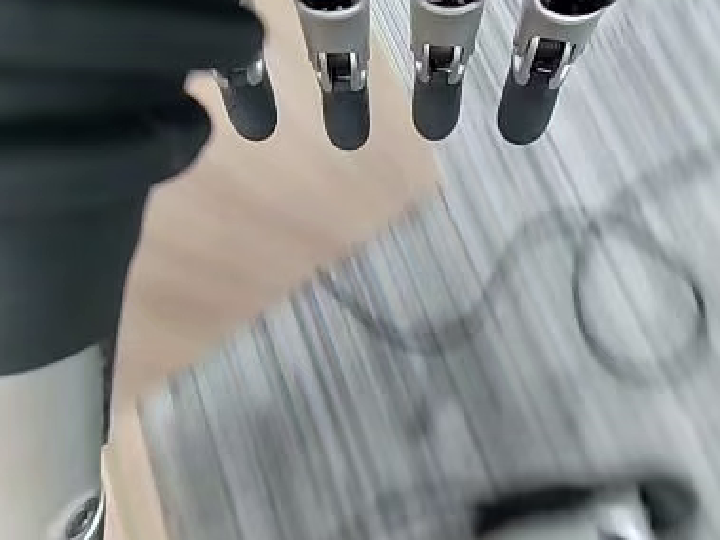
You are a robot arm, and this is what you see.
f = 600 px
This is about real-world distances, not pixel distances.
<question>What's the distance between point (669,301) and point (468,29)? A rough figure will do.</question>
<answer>Looks like 46 cm.</answer>
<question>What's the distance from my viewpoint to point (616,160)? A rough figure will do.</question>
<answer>Point (616,160) sits about 58 cm away.</answer>
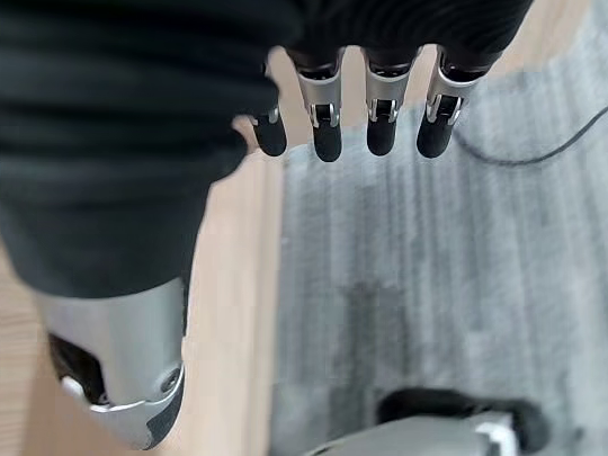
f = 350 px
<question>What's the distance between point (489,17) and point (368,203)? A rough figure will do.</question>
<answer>Looks like 46 cm.</answer>
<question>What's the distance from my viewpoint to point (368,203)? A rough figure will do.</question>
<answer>Point (368,203) sits about 54 cm away.</answer>
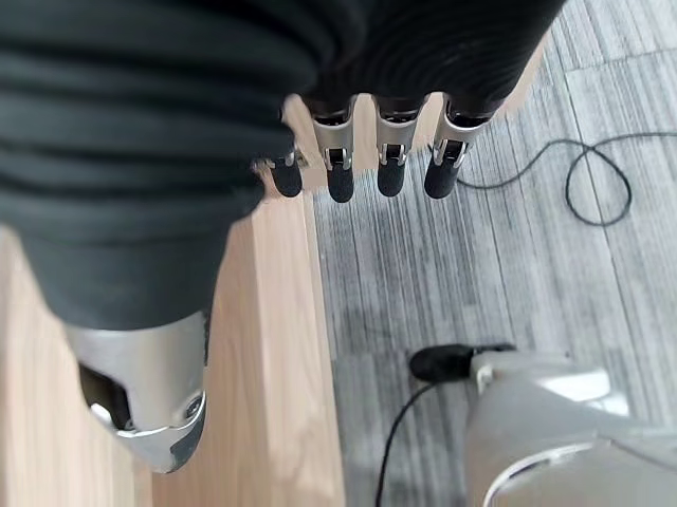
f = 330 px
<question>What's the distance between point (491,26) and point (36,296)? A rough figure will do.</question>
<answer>Looks like 34 cm.</answer>
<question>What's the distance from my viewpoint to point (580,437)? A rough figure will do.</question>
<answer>Point (580,437) sits about 19 cm away.</answer>
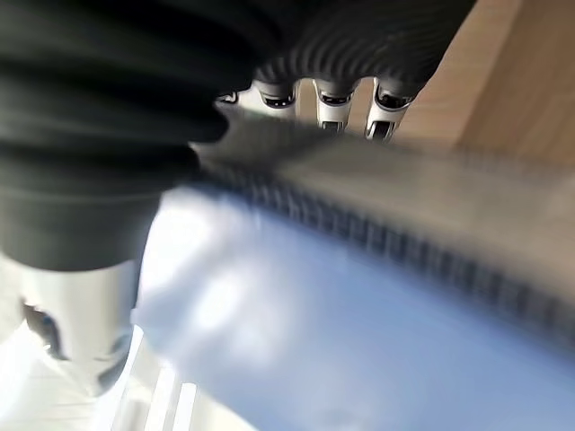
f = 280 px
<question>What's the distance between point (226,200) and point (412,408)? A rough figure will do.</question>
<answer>Looks like 13 cm.</answer>
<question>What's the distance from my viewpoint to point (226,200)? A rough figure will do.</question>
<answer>Point (226,200) sits about 7 cm away.</answer>
